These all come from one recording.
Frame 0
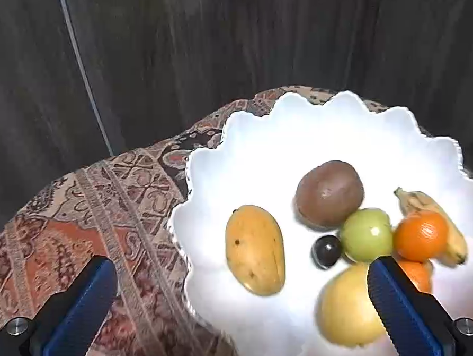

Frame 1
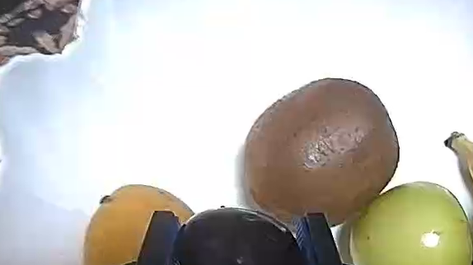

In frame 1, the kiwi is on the right.
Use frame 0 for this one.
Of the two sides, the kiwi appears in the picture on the right.
